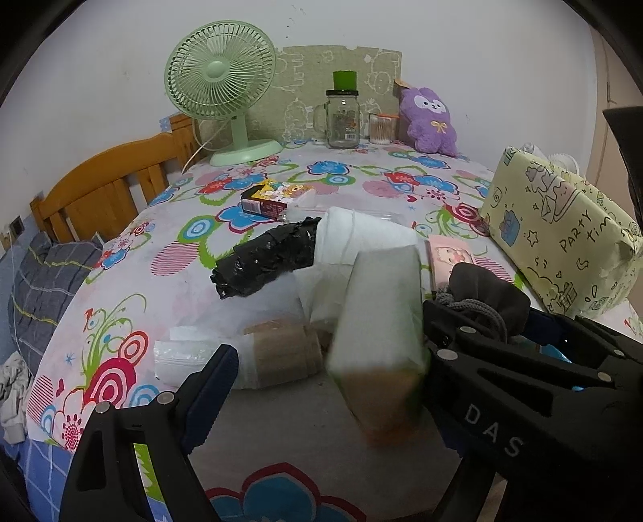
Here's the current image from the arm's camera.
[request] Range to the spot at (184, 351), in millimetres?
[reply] about 118 mm
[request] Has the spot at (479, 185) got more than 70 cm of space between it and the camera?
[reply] no
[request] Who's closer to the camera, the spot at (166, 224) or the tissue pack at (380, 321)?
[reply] the tissue pack at (380, 321)
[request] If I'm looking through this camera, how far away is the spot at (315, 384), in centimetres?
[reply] about 12.1 cm
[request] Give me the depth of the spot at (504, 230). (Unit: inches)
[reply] about 7.5 in
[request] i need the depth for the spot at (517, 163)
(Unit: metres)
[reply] about 0.151 m
